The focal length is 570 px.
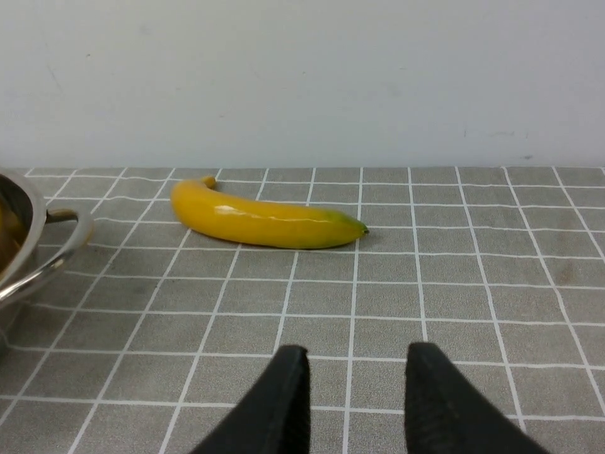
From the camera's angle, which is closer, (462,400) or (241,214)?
(462,400)

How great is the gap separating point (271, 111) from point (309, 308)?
23.4 cm

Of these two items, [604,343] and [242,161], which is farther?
[242,161]

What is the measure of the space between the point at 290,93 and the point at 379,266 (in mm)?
205

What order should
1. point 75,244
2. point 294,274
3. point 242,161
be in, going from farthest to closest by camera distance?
point 242,161 > point 294,274 > point 75,244

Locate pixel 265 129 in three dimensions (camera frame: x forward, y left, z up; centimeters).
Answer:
(56.3, 3.6, 9.5)

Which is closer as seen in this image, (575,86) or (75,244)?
(75,244)

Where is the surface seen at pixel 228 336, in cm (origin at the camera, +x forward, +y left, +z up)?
(37.3, 4.8, -7.1)

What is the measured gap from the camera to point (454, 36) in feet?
1.617

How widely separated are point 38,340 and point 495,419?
36.6 centimetres

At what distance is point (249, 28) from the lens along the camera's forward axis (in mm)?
510

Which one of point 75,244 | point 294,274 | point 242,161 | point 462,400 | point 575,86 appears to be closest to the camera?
point 462,400

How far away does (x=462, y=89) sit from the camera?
51.9 centimetres

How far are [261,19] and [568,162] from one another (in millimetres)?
320

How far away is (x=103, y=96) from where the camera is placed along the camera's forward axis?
1.845 feet

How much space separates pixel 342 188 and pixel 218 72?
15.6 cm

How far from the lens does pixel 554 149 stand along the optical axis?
0.541 metres

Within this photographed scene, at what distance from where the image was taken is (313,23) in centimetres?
50.1

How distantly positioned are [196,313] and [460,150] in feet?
1.006

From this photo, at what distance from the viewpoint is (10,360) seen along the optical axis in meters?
0.373

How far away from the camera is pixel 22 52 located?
54.7 cm

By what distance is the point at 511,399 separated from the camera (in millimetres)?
307

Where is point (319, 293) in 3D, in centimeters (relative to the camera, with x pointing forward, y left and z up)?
(40.0, -1.2, -4.7)
